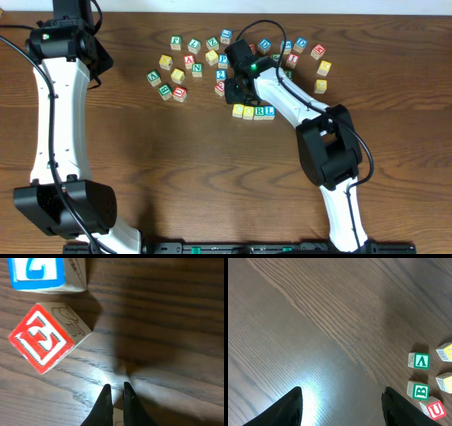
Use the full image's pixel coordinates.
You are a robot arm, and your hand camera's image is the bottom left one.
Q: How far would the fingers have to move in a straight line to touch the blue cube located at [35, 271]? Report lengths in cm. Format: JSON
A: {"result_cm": 8.1}
